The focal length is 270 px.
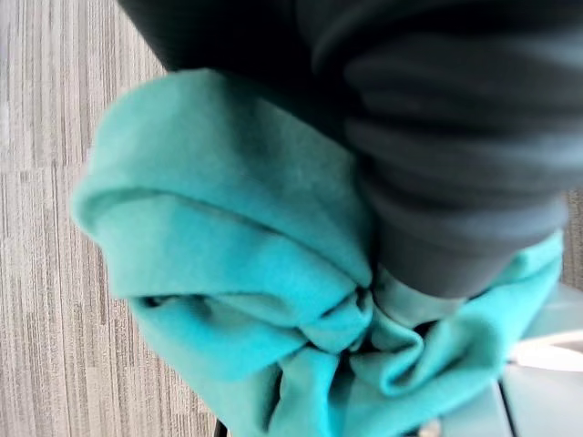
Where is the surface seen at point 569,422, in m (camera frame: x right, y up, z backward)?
(0.092, -0.067, -0.091)

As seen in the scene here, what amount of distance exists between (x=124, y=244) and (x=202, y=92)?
0.147ft

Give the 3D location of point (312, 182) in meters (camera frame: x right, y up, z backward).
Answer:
(0.004, 0.012, -0.072)

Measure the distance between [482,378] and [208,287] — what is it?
0.09 m

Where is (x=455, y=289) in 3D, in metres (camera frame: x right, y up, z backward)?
(0.041, -0.016, -0.072)

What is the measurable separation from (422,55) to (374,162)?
0.02 m

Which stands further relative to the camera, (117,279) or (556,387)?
(556,387)

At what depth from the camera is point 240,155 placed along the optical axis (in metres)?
0.07

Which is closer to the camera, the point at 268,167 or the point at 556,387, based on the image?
the point at 268,167

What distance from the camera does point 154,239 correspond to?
0.231ft

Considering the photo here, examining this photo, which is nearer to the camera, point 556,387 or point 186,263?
point 186,263

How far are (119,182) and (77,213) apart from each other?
0.02m

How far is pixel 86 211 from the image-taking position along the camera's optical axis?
0.07 metres

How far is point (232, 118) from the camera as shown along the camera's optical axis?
0.07 meters

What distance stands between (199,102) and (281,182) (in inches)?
1.13

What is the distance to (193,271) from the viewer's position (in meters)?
0.07

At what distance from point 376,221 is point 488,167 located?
2.9 cm

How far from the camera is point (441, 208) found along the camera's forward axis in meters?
0.06

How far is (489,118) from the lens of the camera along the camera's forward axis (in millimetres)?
47

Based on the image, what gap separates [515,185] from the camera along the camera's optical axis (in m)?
0.05

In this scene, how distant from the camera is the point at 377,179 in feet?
0.22
